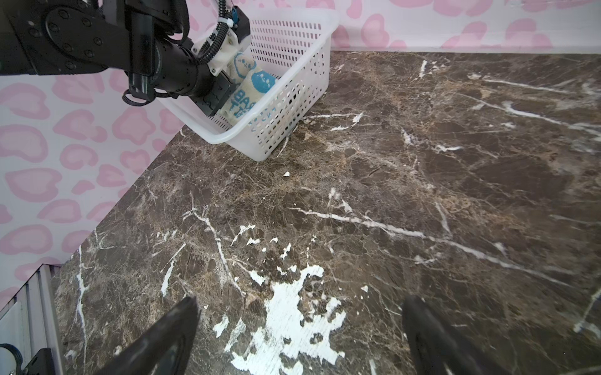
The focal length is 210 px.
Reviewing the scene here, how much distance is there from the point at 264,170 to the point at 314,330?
0.233 meters

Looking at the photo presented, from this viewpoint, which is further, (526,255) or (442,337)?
(526,255)

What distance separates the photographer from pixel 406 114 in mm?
310

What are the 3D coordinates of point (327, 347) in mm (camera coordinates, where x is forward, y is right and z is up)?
(213, 29, -151)

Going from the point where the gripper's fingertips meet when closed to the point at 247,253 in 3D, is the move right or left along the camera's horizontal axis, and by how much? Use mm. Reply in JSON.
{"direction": "left", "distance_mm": 72}

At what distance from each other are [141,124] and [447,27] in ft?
2.225

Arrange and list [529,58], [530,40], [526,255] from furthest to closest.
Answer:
1. [530,40]
2. [529,58]
3. [526,255]

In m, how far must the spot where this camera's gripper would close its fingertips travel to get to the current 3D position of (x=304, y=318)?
0.163

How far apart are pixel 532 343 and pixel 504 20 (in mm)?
384

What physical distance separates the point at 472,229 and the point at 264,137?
0.279 meters

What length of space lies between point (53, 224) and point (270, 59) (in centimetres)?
60.1

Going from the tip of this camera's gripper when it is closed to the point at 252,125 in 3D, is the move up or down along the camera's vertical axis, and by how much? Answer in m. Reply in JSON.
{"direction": "up", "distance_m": 0.130}

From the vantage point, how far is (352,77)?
15.45 inches

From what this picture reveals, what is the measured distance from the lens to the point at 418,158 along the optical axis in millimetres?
271

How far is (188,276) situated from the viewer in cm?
31.7

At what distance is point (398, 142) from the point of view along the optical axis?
0.294 meters

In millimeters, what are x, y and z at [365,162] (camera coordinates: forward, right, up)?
(298, 94, 34)

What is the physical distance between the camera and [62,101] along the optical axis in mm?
424

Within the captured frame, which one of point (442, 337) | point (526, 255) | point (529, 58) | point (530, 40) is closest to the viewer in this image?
point (442, 337)

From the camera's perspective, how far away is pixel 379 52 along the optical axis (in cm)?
39.8

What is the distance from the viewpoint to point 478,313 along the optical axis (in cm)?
18.5

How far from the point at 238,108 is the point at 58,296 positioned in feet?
1.604

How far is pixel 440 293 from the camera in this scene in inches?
7.89

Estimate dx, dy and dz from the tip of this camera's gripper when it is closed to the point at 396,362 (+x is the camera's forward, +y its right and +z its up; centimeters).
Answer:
(9.5, 8.9, -9.7)

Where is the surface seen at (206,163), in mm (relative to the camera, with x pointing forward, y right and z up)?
(433, -191, 47)

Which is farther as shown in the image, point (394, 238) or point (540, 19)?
point (540, 19)

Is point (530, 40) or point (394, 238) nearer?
point (394, 238)
